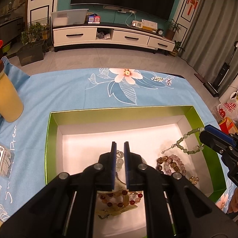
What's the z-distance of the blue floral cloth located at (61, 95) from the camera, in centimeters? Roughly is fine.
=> 25 cm
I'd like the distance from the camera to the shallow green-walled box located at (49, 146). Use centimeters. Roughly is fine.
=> 12 cm
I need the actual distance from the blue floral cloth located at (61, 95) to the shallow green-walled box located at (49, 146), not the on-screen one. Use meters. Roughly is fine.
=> 0.17 m
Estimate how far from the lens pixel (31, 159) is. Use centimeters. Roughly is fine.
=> 15 cm
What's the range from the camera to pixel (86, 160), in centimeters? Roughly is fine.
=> 18 cm
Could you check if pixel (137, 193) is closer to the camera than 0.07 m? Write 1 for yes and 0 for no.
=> 0
